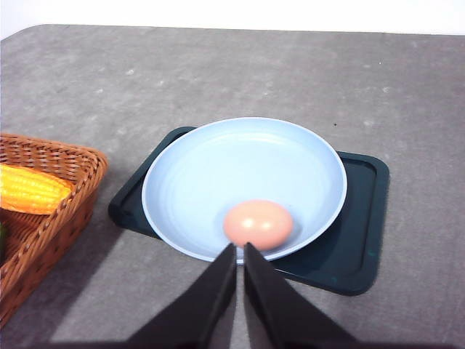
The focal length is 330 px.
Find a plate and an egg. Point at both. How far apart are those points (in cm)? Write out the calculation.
Plate: pixel (231, 161), depth ≈ 37.6 cm
Egg: pixel (260, 223), depth ≈ 26.8 cm
Offset in the image plane ≈ 6.0 cm
Depth offset = 37.6 − 26.8 = 10.8 cm
Straight-line distance = √(offset in the image plane² + depth offset²) = √(6.0² + 10.8²) = 12.4 cm
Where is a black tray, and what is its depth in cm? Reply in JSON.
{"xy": [338, 263], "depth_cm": 27.9}
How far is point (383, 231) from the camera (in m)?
0.301
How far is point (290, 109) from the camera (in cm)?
45.5
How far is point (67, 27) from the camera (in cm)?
80.4
